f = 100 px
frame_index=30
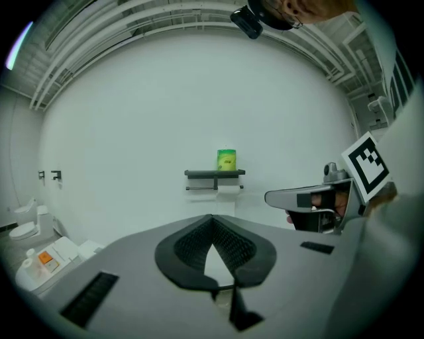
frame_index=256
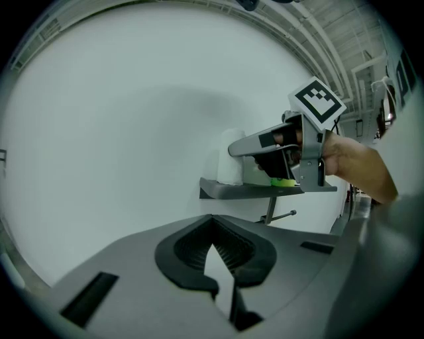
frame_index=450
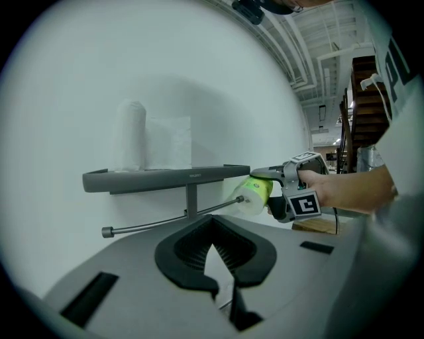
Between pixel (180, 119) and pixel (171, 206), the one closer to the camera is pixel (180, 119).
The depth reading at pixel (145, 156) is 17.0 cm.
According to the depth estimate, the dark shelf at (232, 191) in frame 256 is 14.0 cm from the camera.
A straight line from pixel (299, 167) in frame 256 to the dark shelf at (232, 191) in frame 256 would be 10.9 cm long.
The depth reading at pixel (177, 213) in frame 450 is 21.3 cm.
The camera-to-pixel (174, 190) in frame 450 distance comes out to 21.0 cm.
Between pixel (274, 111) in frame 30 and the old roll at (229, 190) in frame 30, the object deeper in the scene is pixel (274, 111) in frame 30.
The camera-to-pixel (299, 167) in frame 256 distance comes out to 12.0 cm.
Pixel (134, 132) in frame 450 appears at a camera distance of 11.5 cm.
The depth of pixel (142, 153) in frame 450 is 13.3 cm.
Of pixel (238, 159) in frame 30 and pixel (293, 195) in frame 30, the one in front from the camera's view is pixel (293, 195) in frame 30.
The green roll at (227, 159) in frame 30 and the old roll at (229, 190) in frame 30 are 14.4 cm apart.
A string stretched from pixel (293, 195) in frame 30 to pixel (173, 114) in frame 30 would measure 63.8 cm.
